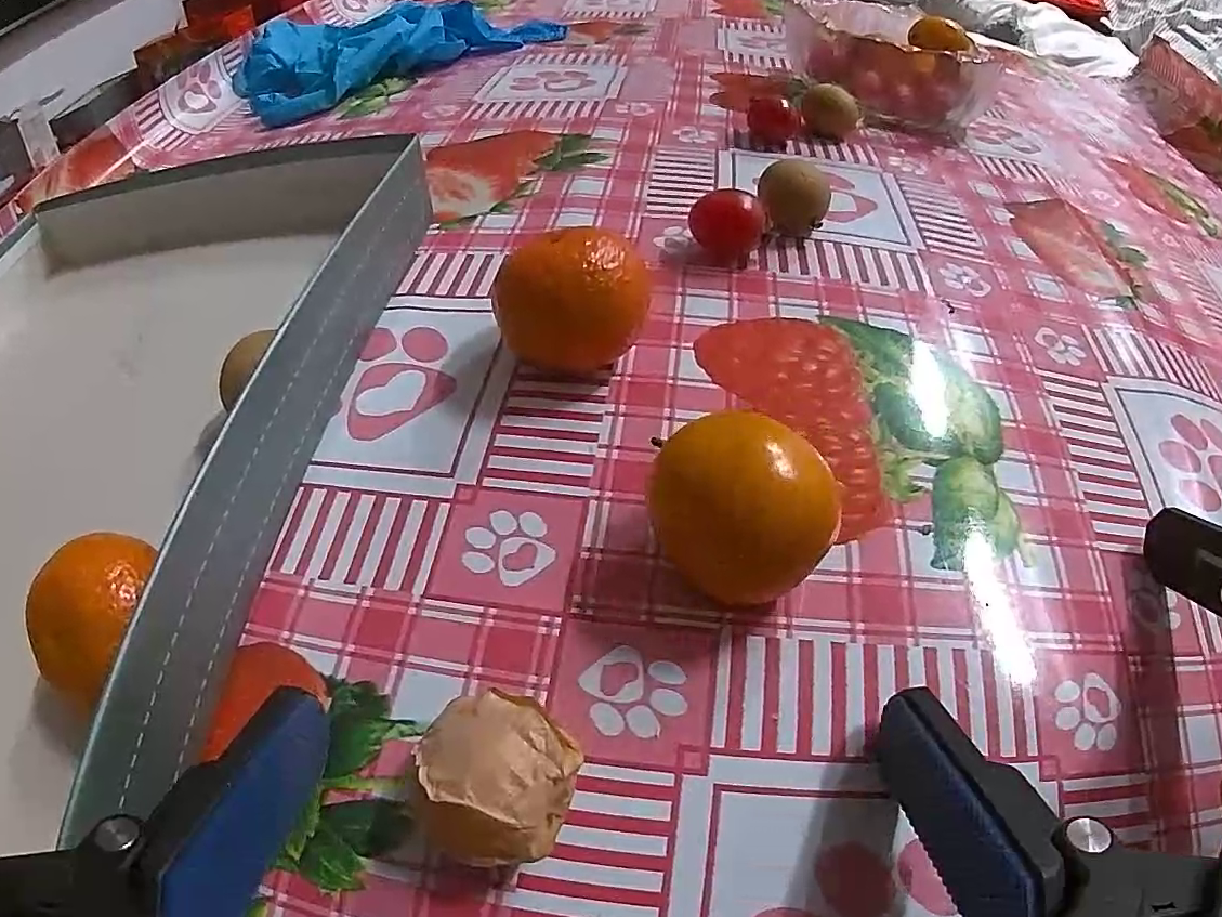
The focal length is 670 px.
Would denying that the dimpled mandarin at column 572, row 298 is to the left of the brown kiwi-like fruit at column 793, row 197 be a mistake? yes
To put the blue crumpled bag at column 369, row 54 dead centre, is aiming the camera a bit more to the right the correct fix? no
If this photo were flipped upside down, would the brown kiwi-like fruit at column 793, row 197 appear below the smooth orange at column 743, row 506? yes
